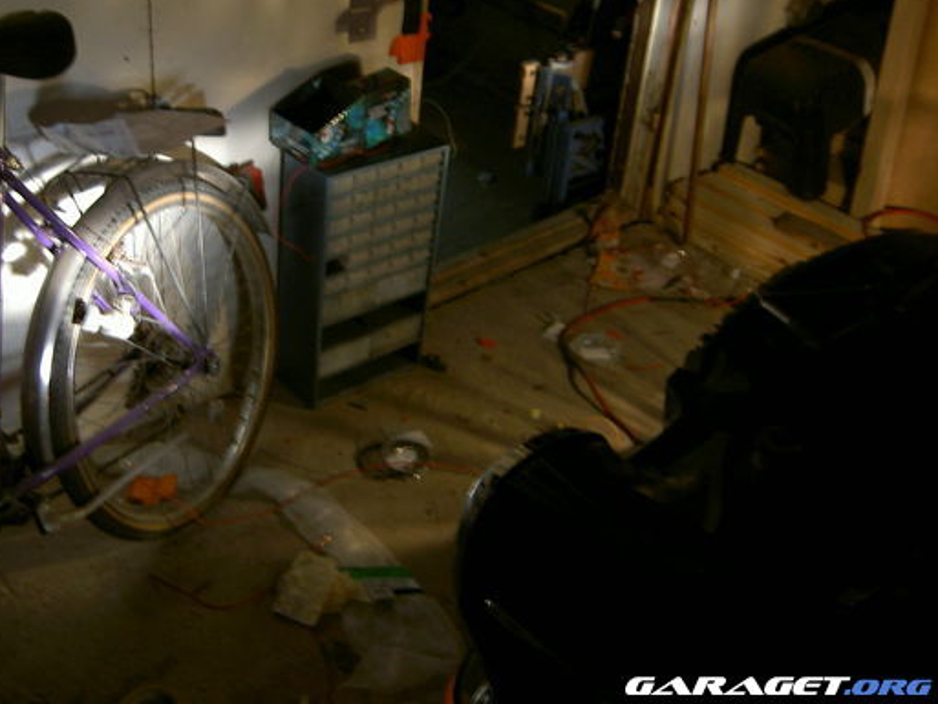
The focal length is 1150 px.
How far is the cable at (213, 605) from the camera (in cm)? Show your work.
Endpoints: (152, 583), (262, 598)
Actual size ≈ 19.3 cm
Apparent size = √((262 - 152)² + (598 - 583)²) = 111 px
Distance from the camera = focal length · actual size / apparent size = 1150 · 19.3 / 111 = 200.0 cm
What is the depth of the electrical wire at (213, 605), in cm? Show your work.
Endpoints: (152, 583), (262, 598)
Actual size ≈ 19.3 cm
Apparent size = √((262 - 152)² + (598 - 583)²) = 111 px
Distance from the camera = focal length · actual size / apparent size = 1150 · 19.3 / 111 = 200.0 cm
